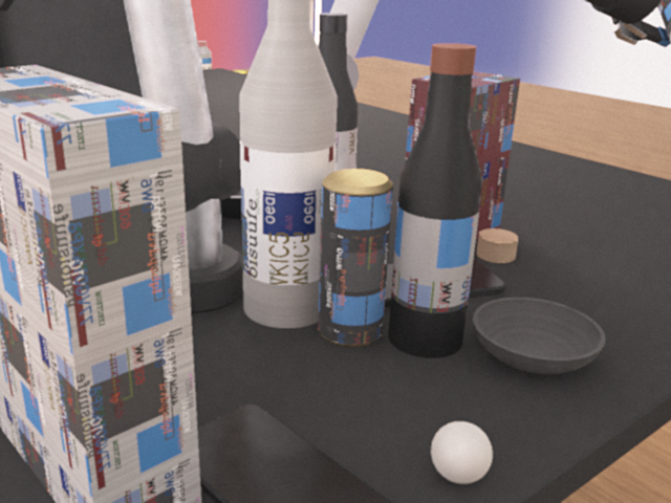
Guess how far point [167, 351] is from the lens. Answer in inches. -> Roughly 13.1 inches
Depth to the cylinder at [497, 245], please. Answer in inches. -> Roughly 27.7 inches
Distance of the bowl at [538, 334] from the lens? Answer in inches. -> Roughly 22.4 inches
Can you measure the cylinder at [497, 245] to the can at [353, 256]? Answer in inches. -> Roughly 9.6 inches
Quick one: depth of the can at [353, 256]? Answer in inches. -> Roughly 20.2 inches
